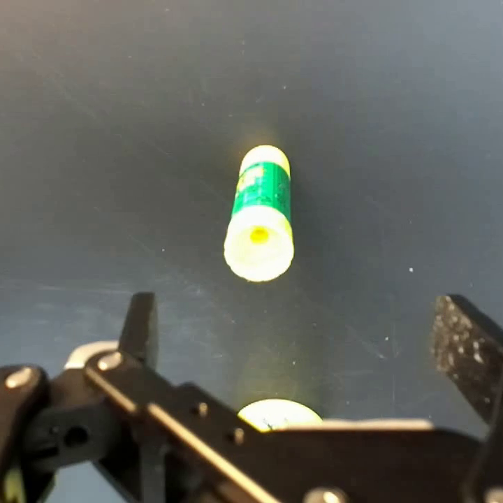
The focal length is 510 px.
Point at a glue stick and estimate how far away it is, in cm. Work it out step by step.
Pixel: (260, 231)
Edges: (232, 213), (290, 213)
Size in the image = 290 - 232 = 58 px
True size ≈ 2.7 cm
Depth = focal length × true size / size in the image = 510 × 2.7 / 58 = 23.7 cm
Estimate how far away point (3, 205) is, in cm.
36.8
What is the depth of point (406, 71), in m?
0.291
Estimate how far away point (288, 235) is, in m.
0.227
